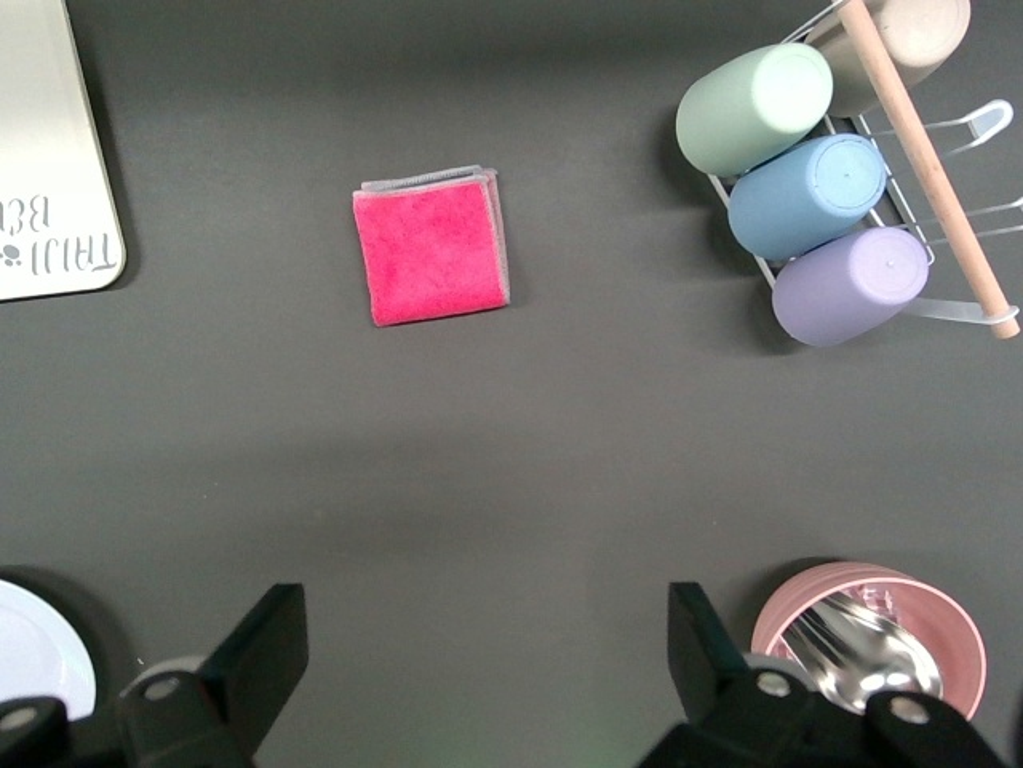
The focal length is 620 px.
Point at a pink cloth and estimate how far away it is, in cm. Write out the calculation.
Pixel: (432, 231)
Opposite edges: (422, 176), (443, 315)
Span in pixels = sqrt((443 - 422)^2 + (315 - 176)^2) = 141 px
Actual span: about 12.1 cm
Distance from the camera = focal length * actual span / span in pixels = 620 * 12.1 / 141 = 53.2 cm
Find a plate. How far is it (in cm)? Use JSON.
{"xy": [43, 656], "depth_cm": 61.0}
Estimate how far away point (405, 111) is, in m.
0.530
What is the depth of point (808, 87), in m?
0.383
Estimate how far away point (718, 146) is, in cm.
44.1
